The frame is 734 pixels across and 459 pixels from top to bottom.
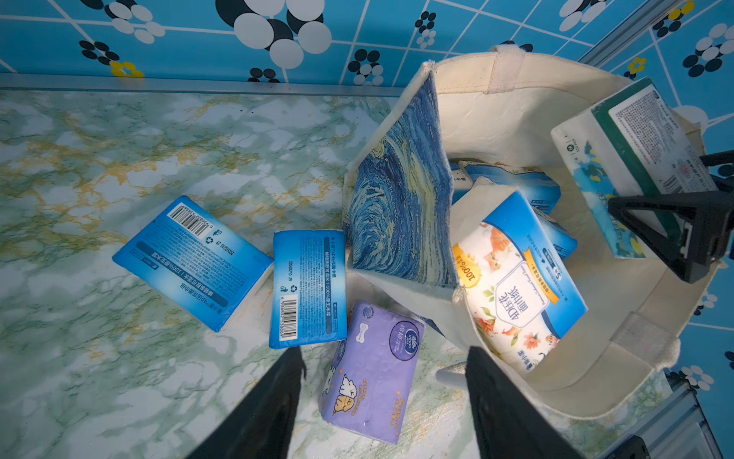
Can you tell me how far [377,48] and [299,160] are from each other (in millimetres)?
241

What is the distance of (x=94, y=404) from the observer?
279mm

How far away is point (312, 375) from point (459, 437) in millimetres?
247

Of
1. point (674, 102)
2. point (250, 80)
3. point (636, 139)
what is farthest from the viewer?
point (674, 102)

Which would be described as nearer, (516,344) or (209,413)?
(516,344)

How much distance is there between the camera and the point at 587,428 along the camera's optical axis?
473 millimetres

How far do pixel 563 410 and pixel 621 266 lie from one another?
0.186 m

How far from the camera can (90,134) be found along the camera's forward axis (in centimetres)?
34.4

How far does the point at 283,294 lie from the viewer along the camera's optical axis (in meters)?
0.307

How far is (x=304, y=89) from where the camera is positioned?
484mm

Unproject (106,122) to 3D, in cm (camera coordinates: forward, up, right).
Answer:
(35.4, 12.1, -37.8)

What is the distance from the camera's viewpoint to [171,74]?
0.413 metres

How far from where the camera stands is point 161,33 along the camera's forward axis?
0.360 meters

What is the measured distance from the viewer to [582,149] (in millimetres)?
258

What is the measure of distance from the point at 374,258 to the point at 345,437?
0.247m

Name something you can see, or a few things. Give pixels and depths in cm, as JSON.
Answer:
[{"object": "green-white pack", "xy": [635, 150], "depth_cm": 23.6}, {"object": "lilac pack", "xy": [373, 374], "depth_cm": 32.7}, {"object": "cream canvas bag", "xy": [497, 111], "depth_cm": 26.5}, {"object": "white-and-orange pack", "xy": [516, 286], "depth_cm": 21.4}]

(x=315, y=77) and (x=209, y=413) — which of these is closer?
(x=209, y=413)

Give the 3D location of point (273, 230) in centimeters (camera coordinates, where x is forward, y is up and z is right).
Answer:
(38.8, -2.0, -16.0)
